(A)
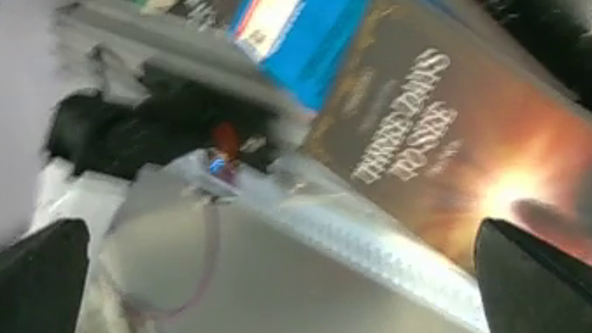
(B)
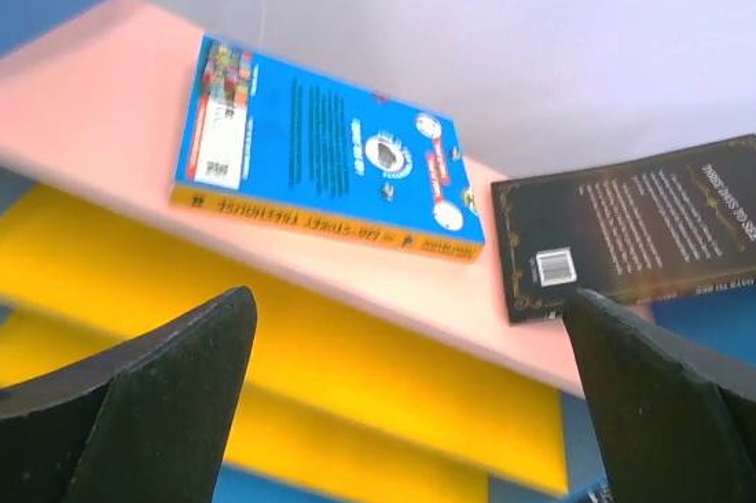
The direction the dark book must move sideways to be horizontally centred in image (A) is left.
